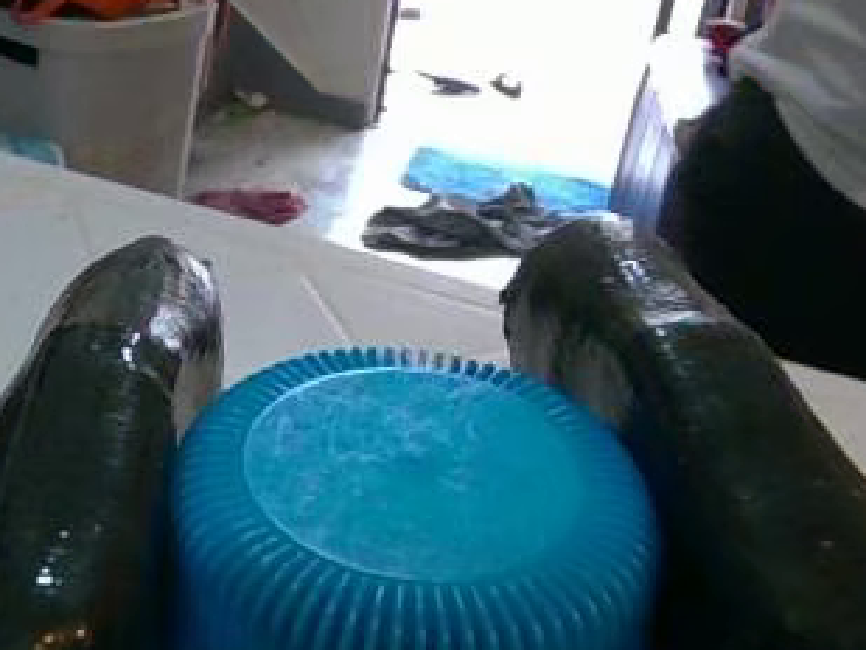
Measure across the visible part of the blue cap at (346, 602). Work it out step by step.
Real size ≈ 2.6 cm
Edges: (180, 602), (648, 602)
Apparent size = 648 - 180 = 468 px
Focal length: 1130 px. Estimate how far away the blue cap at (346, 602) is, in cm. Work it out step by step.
Distance = focal length · real size / apparent size = 1130 · 2.6 / 468 = 6.3 cm
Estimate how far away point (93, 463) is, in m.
0.065
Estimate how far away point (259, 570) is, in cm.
6.2
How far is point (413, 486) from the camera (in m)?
0.067
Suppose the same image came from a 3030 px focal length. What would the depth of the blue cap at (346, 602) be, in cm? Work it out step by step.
Distance = focal length · real size / apparent size = 3030 · 2.6 / 468 = 16.8 cm
